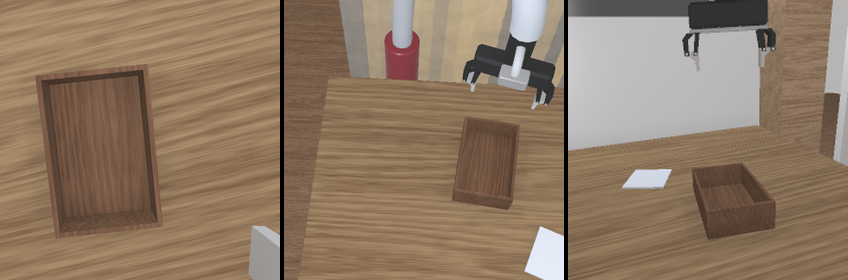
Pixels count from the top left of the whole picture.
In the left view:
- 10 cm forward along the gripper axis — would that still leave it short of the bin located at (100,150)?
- Yes
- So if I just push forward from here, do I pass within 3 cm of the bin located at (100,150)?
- Yes
